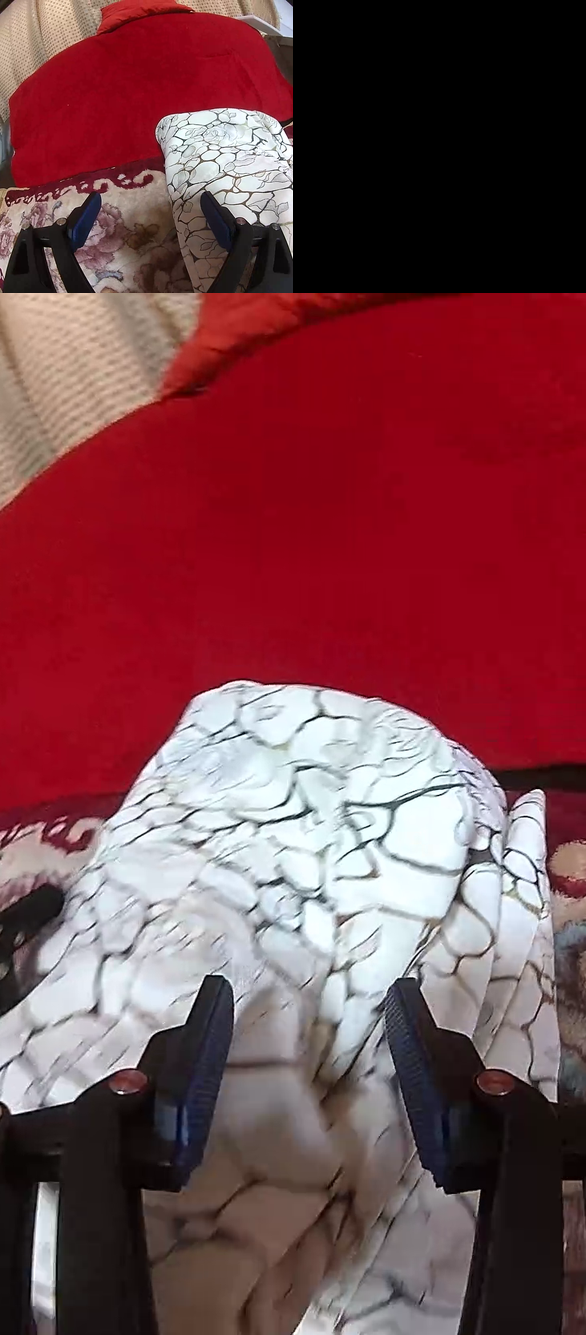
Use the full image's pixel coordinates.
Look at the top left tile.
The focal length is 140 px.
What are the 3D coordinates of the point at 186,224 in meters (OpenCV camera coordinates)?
(0.039, 0.076, 0.116)

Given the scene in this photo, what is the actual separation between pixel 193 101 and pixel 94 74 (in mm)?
330

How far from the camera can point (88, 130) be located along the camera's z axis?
1.276ft

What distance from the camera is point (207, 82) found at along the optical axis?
0.345 metres

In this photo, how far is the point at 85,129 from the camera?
391mm

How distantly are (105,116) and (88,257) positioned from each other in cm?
35.2

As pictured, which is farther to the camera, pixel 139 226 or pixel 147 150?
pixel 147 150

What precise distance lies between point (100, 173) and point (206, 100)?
34.3 cm

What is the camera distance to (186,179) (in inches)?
5.74

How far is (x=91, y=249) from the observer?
16.9cm

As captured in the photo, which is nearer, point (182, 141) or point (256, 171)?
point (256, 171)

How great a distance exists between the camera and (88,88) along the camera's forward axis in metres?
0.398

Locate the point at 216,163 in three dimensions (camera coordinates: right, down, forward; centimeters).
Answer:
(7.6, 1.8, 13.5)

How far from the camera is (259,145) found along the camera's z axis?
0.133m

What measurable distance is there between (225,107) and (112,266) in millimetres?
441

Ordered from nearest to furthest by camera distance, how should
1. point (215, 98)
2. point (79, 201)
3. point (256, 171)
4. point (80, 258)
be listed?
1. point (256, 171)
2. point (80, 258)
3. point (79, 201)
4. point (215, 98)

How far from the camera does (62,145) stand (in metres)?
0.399
